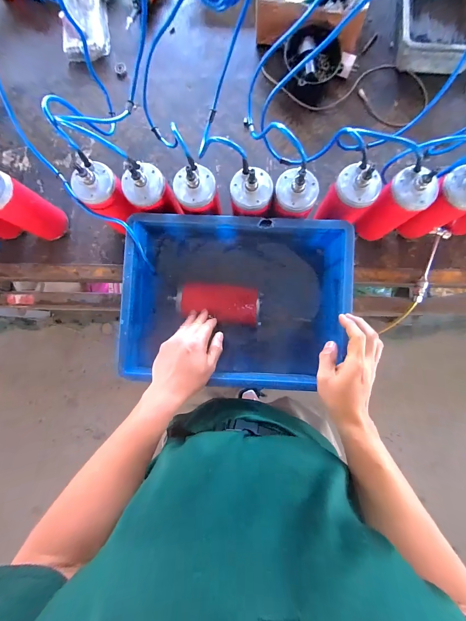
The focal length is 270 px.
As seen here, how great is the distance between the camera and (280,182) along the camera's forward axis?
0.46 meters

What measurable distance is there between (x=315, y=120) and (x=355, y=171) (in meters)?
0.29

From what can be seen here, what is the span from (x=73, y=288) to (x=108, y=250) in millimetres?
784

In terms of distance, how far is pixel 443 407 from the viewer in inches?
67.50

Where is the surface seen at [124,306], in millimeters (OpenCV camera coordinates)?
(-191, -8, 478)

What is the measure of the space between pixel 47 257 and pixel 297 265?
579 mm

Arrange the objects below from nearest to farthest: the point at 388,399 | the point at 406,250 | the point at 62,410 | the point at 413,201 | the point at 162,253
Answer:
the point at 413,201
the point at 162,253
the point at 406,250
the point at 62,410
the point at 388,399

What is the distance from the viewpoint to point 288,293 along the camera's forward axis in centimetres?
55.4

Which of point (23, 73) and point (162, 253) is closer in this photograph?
point (162, 253)

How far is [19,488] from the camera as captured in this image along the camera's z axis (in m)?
1.42

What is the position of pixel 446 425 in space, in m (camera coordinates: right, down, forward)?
(1.344, 0.722, 1.687)

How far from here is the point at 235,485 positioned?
0.918ft

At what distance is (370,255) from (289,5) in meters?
0.56

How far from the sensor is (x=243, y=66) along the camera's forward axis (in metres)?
0.65

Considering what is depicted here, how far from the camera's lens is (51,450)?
4.532 feet

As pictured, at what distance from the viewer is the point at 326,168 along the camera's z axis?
25.01 inches

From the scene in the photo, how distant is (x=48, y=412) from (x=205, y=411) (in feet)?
4.27

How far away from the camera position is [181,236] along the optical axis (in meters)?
0.51

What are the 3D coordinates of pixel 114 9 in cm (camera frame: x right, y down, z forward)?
(-29.4, -75.2, 66.6)

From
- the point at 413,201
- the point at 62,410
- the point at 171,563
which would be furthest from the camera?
the point at 62,410

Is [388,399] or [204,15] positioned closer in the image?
[204,15]

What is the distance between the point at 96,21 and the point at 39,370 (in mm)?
1438

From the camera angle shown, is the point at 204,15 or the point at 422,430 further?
the point at 422,430
